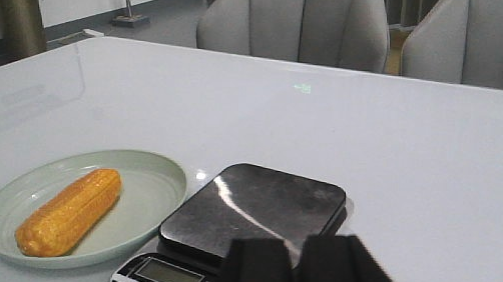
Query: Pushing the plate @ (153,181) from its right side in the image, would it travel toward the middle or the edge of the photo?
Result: The edge.
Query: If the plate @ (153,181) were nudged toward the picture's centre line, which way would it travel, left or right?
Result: Right.
